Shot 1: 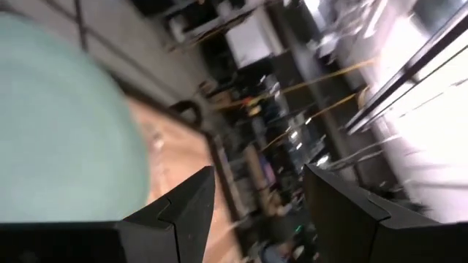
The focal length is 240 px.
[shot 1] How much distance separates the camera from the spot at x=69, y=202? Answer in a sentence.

The spot at x=69, y=202 lies at roughly 0.25 metres from the camera.

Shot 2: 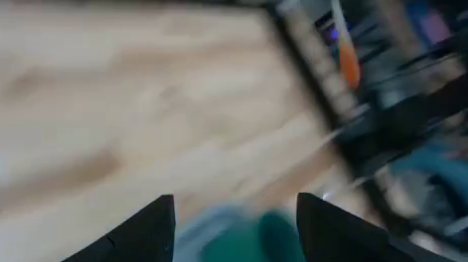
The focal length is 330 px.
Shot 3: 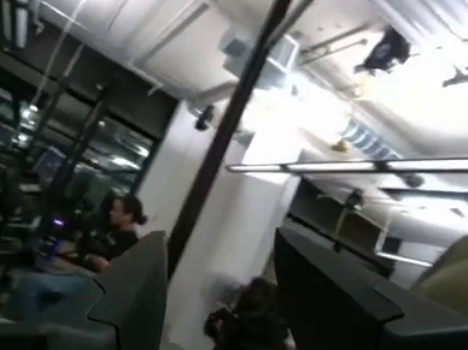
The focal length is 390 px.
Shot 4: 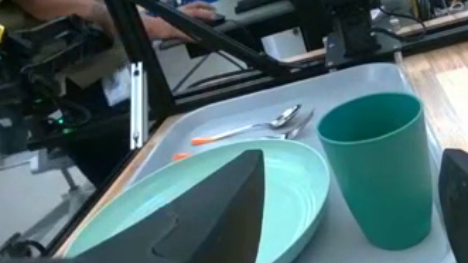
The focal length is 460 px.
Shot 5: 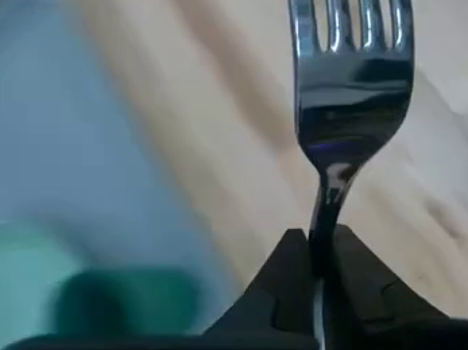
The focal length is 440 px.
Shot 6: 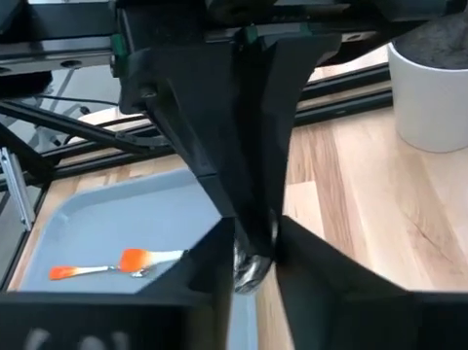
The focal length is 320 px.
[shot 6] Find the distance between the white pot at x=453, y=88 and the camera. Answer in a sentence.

The white pot at x=453, y=88 lies at roughly 0.33 metres from the camera.

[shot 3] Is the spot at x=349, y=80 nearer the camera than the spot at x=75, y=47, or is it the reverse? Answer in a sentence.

Of the spot at x=349, y=80 and the spot at x=75, y=47, the camera is closer to the spot at x=349, y=80.

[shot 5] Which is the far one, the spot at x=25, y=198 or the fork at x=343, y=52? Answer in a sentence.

Given the spot at x=25, y=198 and the fork at x=343, y=52, the farther one from the lens is the spot at x=25, y=198.

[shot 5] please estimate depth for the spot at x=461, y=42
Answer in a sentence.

Measured from the camera, the spot at x=461, y=42 is 0.31 metres away.

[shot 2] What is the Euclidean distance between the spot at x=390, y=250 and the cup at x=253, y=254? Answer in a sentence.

The distance from the spot at x=390, y=250 to the cup at x=253, y=254 is 0.23 metres.

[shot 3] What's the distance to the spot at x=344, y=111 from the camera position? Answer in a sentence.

The spot at x=344, y=111 is at a depth of 3.70 metres.

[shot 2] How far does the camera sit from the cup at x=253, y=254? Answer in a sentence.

Looking through the camera, the cup at x=253, y=254 is about 0.28 metres away.

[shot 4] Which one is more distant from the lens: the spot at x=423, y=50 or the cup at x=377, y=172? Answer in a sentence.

Looking at the spot at x=423, y=50 and the cup at x=377, y=172, the one further back is the spot at x=423, y=50.

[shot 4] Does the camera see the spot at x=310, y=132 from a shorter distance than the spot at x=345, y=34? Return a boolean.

true

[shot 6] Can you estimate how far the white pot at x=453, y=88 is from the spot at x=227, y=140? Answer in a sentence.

In the real scene, the spot at x=227, y=140 and the white pot at x=453, y=88 are separated by 0.32 metres, point to point.

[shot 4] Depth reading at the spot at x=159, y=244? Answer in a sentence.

From where the picture was taken, the spot at x=159, y=244 is about 0.07 metres away.

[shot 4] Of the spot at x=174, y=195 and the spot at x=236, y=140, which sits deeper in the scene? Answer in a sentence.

Given the spot at x=174, y=195 and the spot at x=236, y=140, the farther one from the lens is the spot at x=236, y=140.

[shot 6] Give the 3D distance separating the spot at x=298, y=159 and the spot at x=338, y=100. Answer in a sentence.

Measured point to point, the spot at x=298, y=159 and the spot at x=338, y=100 are 0.12 metres apart.

